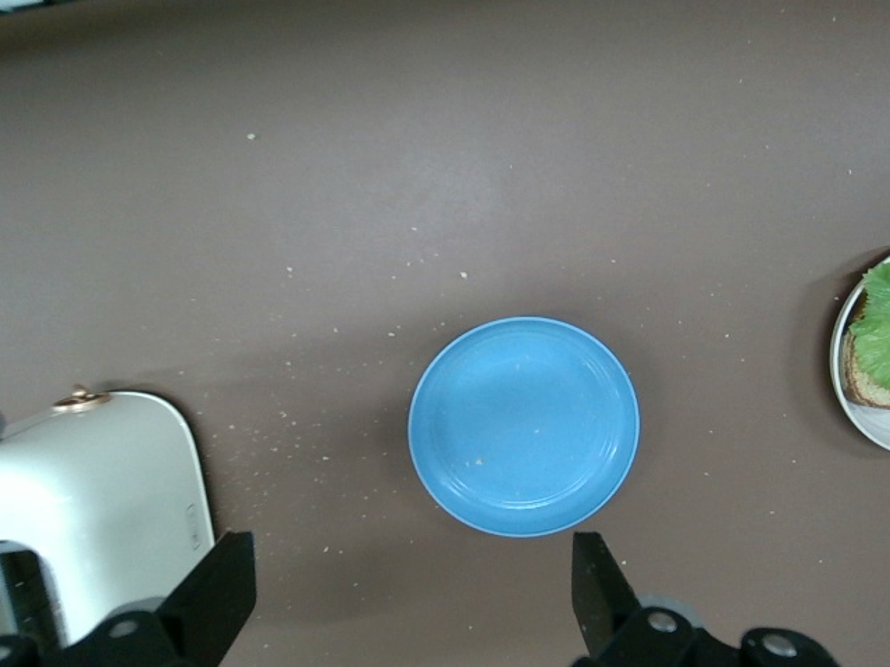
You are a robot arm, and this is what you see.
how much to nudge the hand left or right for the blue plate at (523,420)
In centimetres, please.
right: 7.5 centimetres
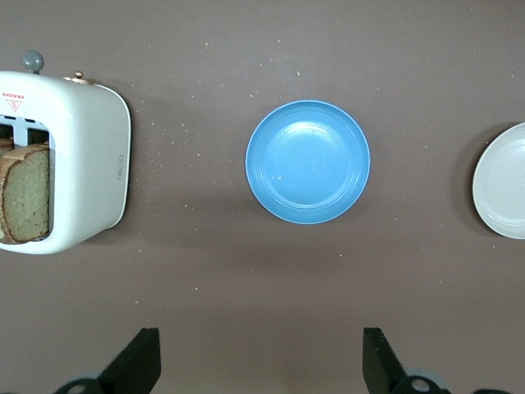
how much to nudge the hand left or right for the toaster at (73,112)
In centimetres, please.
left: 24.1 centimetres
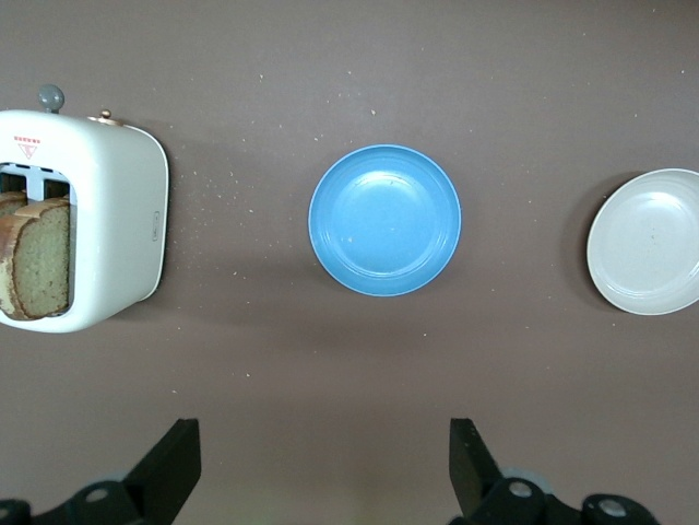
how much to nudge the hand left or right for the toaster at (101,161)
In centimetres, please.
left: 23.7 centimetres
